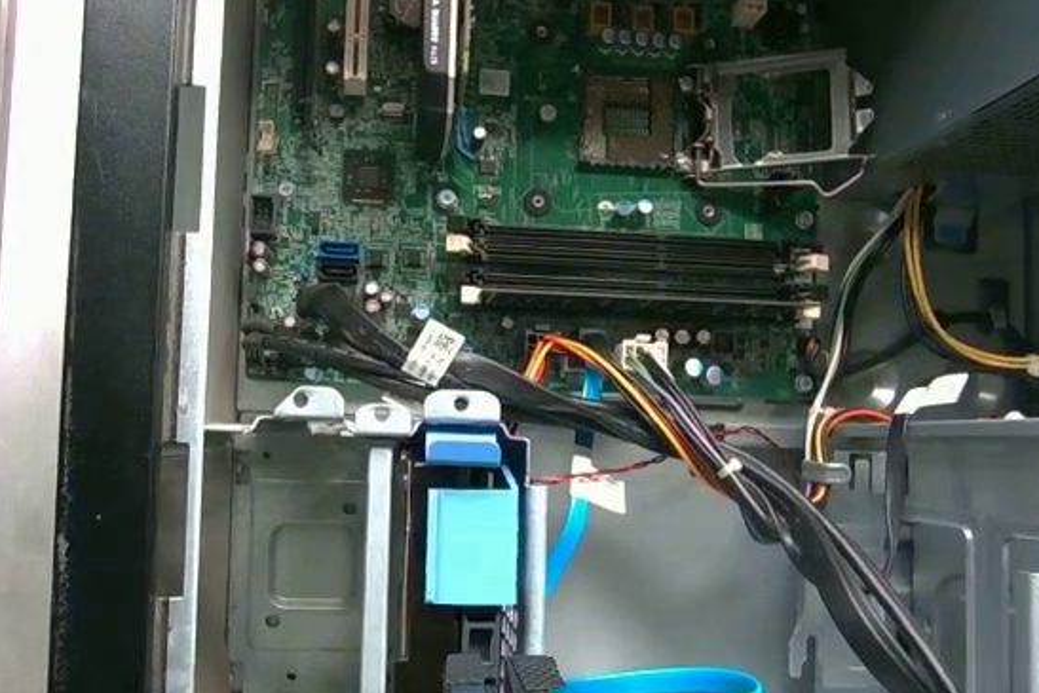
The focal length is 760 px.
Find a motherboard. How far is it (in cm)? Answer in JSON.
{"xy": [521, 135], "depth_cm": 32.5}
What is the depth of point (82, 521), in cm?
15.0
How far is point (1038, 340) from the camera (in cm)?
34.3
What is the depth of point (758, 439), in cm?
33.4
